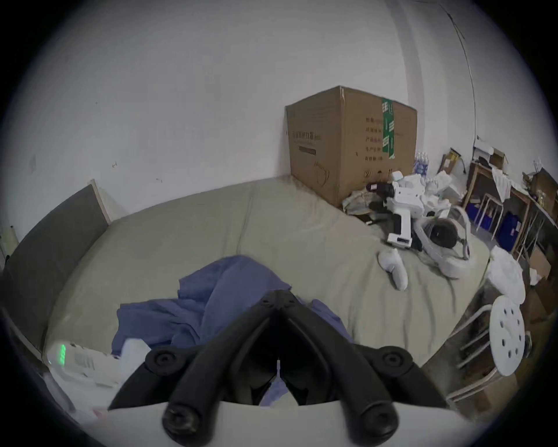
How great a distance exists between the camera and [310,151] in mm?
787

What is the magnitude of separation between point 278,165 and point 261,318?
44.96 inches

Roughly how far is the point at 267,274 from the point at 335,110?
0.605 m

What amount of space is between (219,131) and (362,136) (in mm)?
824

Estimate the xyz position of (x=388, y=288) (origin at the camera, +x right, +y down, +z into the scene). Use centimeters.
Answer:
(25.7, 15.1, 31.3)

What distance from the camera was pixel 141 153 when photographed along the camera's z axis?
0.777 m

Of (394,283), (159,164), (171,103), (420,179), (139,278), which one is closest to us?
(394,283)

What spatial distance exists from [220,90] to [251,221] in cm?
86.2

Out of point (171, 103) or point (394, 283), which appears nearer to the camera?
point (394, 283)

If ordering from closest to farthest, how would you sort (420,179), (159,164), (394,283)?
1. (394,283)
2. (420,179)
3. (159,164)

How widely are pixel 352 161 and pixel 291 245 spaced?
1.357 feet

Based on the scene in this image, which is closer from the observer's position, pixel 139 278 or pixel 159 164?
pixel 139 278

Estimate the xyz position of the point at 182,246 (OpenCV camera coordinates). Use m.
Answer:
(-0.341, 0.080, 0.518)

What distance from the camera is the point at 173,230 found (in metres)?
0.623

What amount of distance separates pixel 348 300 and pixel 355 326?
63mm

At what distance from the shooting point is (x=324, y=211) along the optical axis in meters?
0.648

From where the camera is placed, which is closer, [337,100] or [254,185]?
[337,100]

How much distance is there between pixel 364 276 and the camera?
0.356 metres

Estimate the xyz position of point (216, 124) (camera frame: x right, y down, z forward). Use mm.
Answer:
(-387, -621, 867)

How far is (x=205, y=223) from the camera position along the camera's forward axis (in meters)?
0.644

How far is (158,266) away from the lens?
1.426 ft

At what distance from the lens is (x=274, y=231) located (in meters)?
0.554

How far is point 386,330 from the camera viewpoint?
0.753ft
